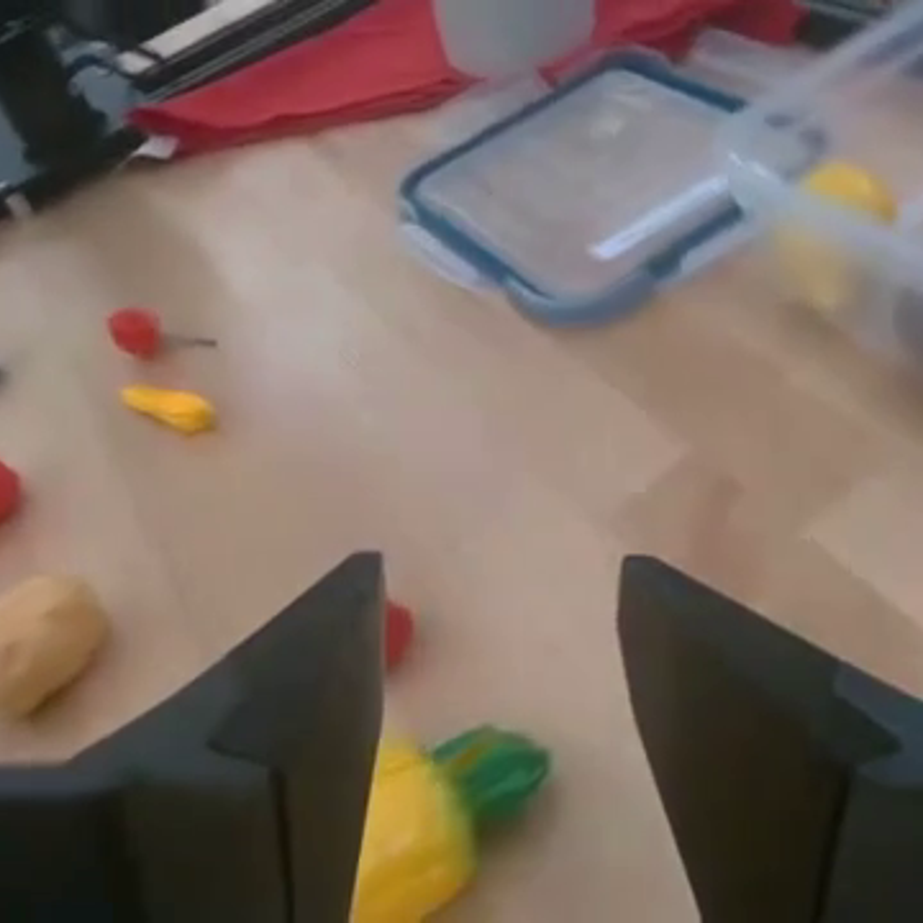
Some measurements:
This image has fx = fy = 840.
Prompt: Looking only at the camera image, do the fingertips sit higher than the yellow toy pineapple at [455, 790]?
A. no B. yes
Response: B

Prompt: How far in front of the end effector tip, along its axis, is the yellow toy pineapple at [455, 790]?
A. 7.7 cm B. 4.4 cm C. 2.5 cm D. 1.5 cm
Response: A

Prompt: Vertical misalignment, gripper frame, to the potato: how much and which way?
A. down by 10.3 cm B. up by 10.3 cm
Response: A

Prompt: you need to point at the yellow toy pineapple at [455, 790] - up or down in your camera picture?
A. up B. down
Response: B

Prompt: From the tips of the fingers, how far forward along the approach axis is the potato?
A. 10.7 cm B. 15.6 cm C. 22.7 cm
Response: B

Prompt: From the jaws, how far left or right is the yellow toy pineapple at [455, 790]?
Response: left by 0.6 cm

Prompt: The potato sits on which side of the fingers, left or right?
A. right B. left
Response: B

